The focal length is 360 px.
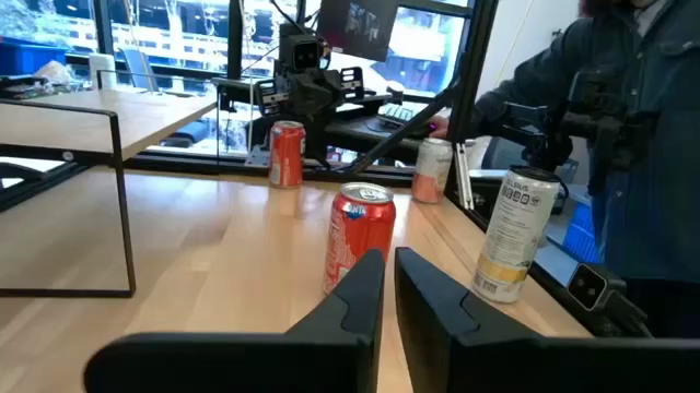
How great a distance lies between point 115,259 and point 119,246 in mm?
32

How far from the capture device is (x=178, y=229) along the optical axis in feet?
1.576

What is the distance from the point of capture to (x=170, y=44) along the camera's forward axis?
2.929 m

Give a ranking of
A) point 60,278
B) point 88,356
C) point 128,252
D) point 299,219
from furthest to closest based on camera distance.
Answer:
point 299,219 → point 60,278 → point 128,252 → point 88,356

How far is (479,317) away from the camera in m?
0.064

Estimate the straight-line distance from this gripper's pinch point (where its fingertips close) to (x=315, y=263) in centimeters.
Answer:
34.8

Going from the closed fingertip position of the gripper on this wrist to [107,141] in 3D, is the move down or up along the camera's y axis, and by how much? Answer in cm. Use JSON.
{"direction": "up", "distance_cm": 7.2}

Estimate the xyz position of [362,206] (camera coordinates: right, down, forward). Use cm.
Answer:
(0.9, 0.6, 33.1)

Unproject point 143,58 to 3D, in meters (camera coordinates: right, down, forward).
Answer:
(-1.647, -1.118, 2.758)

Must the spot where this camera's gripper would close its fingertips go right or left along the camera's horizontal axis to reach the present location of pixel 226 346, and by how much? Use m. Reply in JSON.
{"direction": "left", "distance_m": 0.023}

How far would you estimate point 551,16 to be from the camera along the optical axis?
3.410 m

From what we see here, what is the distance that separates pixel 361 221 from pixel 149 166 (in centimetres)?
55.5

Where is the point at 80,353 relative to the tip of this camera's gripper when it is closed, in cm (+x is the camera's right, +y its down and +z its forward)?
(-22.6, 10.2, 16.8)

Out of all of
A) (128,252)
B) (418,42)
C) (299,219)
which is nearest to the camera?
(128,252)

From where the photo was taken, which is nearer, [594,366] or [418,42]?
[594,366]

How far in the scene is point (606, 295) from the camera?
1.271 ft

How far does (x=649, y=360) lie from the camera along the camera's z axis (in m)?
0.035

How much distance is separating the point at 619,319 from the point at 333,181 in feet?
1.756

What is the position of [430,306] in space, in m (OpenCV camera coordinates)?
(0.015, 0.020, 0.068)

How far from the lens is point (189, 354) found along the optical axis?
36 millimetres

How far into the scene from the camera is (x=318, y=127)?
3.419 ft

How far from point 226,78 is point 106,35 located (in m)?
2.279

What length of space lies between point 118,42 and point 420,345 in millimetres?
3488

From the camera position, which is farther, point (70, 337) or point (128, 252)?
point (128, 252)

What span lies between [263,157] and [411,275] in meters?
0.747

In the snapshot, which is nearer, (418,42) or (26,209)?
(26,209)

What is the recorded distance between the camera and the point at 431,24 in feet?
10.993
